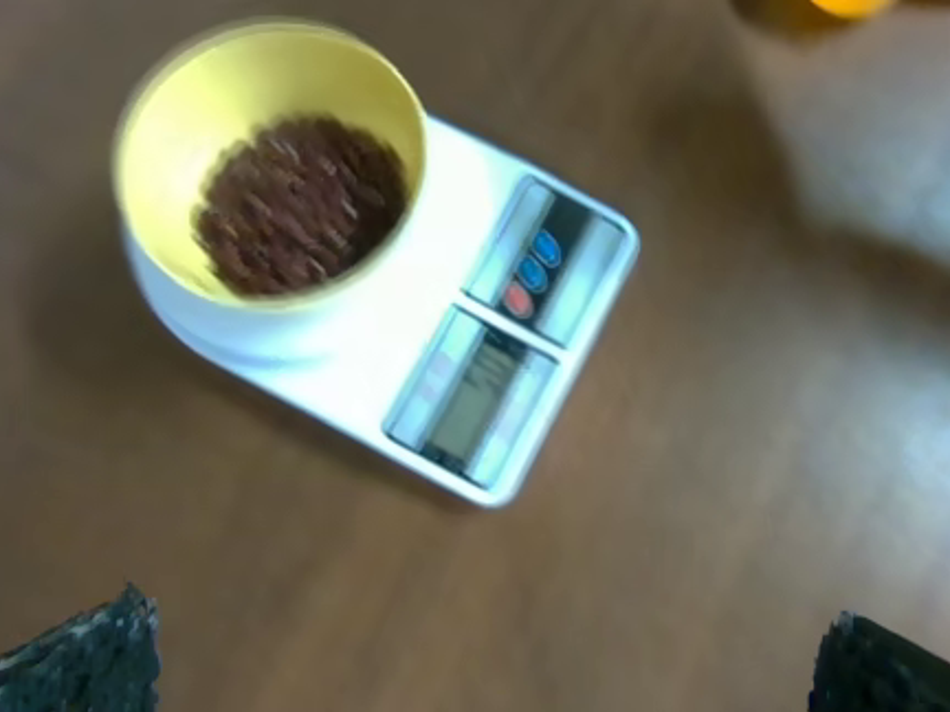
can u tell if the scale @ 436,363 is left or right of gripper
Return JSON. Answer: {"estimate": "left"}
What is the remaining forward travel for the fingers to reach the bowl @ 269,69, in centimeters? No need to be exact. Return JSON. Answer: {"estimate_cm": 26}
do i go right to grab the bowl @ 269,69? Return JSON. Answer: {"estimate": false}
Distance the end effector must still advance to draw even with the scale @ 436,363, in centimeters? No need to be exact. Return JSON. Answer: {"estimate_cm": 22}
